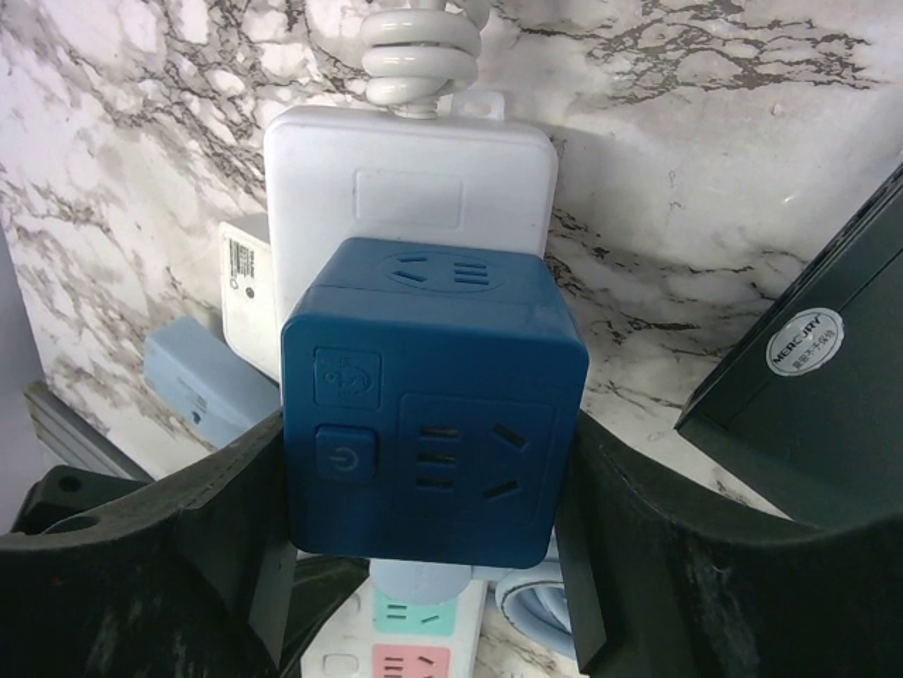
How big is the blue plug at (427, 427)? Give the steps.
Physical size ≈ 7.8 cm
Edge pixels: (417, 559), (443, 247)
Size in pixels = √((443 − 417)² + (559 − 247)²) = 313 px
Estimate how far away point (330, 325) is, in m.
0.10
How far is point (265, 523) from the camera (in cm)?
10.6
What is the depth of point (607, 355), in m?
0.19
